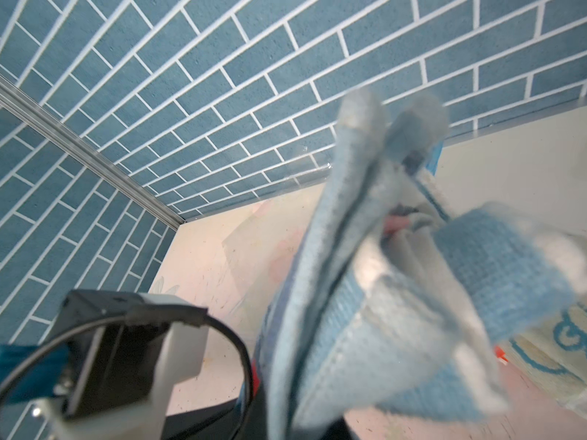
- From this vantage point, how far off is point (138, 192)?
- Roughly 673 mm.
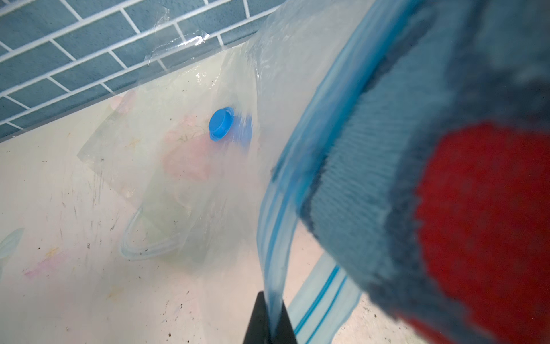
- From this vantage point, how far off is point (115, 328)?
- Roughly 247 mm.
